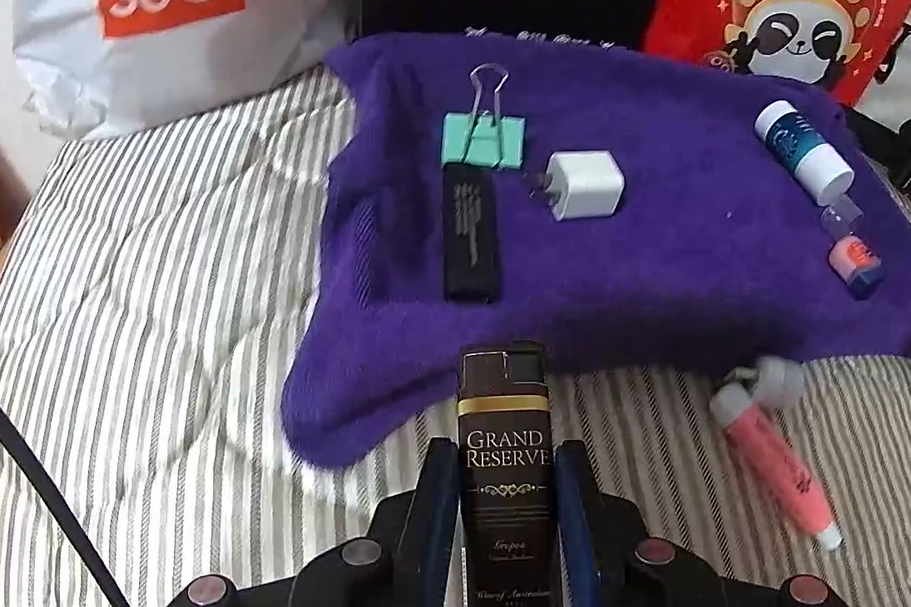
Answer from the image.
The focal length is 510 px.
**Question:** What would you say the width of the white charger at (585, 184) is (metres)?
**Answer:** 0.038

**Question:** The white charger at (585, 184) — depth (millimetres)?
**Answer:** 227

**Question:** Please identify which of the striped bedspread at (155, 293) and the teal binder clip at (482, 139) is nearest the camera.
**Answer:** striped bedspread

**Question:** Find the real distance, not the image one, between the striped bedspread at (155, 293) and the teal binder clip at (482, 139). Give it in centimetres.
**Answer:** 18.1

